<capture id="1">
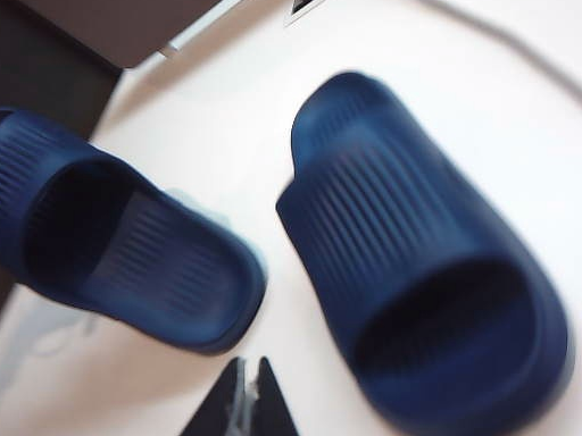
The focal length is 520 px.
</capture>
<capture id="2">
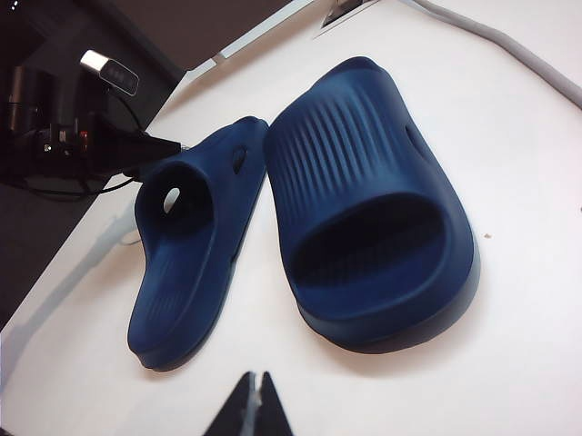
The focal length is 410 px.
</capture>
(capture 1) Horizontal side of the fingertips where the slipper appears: right
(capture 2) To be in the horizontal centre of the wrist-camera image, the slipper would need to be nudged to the right.
